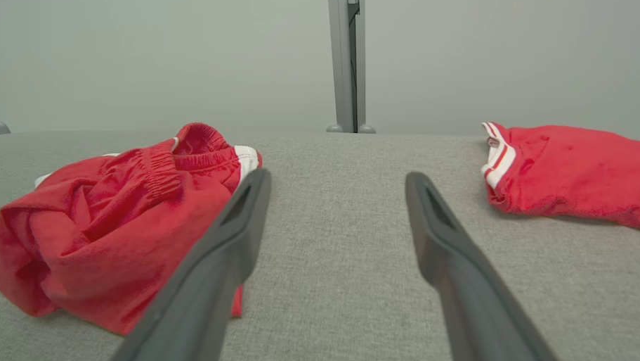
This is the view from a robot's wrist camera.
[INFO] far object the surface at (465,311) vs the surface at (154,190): The surface at (154,190).
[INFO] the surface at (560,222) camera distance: 263 millimeters.
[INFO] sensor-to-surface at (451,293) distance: 74 millimeters.
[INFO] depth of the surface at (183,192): 231 millimeters.
